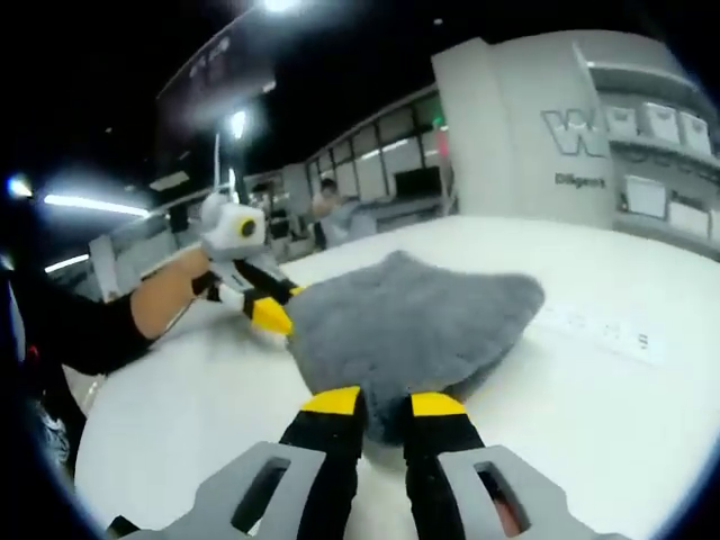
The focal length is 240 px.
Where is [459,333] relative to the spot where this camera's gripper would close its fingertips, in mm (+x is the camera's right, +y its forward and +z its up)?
(39, 7, 23)

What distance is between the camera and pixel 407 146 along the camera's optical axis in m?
3.60

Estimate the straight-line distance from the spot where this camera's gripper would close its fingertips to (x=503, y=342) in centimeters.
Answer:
7.2

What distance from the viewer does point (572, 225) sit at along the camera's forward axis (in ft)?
1.77

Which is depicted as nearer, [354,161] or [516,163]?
[516,163]

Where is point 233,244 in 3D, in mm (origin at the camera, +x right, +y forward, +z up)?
(-182, 266, 45)

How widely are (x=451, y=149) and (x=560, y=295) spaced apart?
2.68m

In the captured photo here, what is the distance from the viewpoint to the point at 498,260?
1.255ft

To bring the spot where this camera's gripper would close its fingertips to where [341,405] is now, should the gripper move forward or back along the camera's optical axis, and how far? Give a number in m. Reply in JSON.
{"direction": "back", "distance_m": 0.038}

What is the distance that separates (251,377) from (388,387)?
16.7 centimetres

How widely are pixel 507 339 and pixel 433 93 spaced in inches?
156.42

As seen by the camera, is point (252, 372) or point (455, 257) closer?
point (252, 372)

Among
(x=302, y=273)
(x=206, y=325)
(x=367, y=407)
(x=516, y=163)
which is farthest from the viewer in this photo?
(x=516, y=163)

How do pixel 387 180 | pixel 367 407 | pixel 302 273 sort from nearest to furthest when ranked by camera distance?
pixel 367 407
pixel 302 273
pixel 387 180

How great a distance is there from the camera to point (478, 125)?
1.97 metres

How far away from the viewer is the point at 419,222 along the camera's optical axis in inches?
95.31

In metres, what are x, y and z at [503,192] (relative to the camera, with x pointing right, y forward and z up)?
(1.331, 2.096, 0.902)

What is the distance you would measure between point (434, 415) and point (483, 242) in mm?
503

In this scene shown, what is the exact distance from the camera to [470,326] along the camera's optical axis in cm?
13.9

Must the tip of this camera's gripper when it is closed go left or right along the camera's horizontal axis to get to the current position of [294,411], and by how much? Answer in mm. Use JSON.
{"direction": "left", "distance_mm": 74}

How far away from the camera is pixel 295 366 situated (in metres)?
0.21

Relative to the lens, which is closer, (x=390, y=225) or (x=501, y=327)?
(x=501, y=327)

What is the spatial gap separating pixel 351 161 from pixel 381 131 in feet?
3.92

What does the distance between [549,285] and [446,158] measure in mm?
2609

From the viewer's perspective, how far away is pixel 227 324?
32.6cm

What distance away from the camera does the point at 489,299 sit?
0.519ft

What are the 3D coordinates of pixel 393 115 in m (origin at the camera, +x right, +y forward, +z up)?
(0.326, 3.513, 2.942)
